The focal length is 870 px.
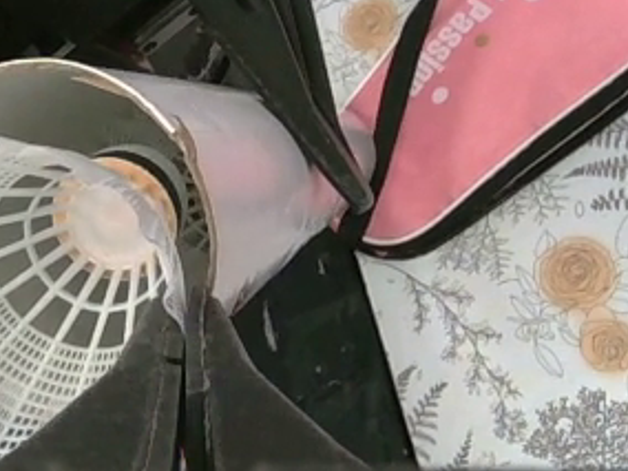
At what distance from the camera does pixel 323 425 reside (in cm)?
52.7

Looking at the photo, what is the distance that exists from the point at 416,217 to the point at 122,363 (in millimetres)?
393

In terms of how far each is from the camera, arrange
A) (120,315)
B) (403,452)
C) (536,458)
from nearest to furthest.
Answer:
(120,315) → (536,458) → (403,452)

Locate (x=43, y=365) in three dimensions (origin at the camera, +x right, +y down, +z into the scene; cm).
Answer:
(-5.5, 2.6, 17.1)

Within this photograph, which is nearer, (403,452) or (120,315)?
(120,315)

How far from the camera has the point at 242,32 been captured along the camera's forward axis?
0.758 feet

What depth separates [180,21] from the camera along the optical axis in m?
0.28

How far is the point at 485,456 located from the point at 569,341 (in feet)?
0.25

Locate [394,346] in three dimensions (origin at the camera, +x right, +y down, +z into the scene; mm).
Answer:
(45, 64, 518)

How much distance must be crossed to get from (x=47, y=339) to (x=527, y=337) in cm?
35.9

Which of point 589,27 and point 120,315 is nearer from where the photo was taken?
point 120,315

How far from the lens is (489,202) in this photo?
1.628 ft

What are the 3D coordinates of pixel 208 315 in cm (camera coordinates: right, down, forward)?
(-1.6, 1.2, 12.9)

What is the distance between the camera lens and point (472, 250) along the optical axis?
1.689ft

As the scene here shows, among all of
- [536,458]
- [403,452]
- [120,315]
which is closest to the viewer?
[120,315]

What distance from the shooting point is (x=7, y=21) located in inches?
9.20

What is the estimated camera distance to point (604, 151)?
498mm

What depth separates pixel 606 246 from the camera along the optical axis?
1.589 ft

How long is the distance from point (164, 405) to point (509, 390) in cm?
41.3

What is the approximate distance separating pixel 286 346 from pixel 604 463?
0.627 feet

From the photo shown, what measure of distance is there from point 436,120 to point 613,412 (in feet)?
0.59

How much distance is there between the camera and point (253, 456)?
0.08 m
